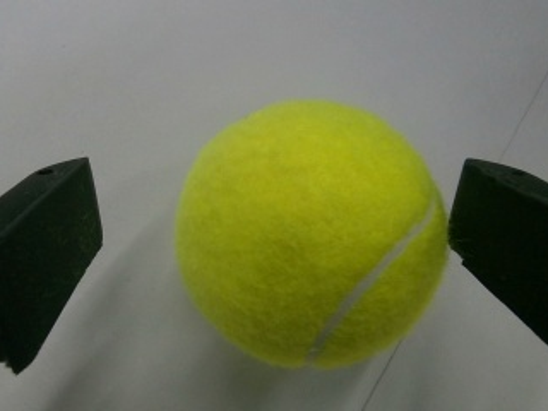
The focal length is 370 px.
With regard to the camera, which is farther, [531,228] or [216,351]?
[216,351]

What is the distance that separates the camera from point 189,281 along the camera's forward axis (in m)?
0.079

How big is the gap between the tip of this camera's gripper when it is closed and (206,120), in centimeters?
5.0

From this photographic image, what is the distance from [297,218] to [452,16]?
18.5 centimetres

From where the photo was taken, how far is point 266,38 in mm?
164

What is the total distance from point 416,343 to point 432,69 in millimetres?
123

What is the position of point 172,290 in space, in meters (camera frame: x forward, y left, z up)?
(0.116, 0.032, -0.027)

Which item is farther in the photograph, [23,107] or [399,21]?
[399,21]

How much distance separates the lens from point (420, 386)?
120 mm

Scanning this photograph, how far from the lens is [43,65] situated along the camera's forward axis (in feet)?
0.450

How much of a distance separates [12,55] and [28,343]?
4.97 inches

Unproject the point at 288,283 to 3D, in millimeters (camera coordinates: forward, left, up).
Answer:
(66, -2, -14)

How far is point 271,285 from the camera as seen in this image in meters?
0.066

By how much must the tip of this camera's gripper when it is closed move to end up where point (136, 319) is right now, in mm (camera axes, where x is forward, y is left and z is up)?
(3, 40, -39)

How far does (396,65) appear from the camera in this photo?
17.3 centimetres

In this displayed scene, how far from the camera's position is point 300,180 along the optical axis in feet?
0.219

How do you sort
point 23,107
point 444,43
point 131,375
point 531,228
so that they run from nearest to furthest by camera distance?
1. point 531,228
2. point 131,375
3. point 23,107
4. point 444,43

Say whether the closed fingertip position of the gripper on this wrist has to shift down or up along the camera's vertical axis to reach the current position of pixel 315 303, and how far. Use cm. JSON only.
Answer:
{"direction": "down", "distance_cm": 2.2}

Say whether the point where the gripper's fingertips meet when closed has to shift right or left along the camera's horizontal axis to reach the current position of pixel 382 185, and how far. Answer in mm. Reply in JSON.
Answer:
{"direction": "right", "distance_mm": 22}

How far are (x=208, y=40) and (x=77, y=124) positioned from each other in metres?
0.065

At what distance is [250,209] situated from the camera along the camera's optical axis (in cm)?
6.7

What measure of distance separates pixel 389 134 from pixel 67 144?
0.109m

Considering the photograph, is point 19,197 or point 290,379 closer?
point 19,197

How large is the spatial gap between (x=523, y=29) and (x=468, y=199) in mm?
187

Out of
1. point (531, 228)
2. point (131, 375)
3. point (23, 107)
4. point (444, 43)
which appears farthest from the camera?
point (444, 43)

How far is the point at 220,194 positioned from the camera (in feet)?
0.231

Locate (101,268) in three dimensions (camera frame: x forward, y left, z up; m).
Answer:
(0.114, 0.055, -0.020)
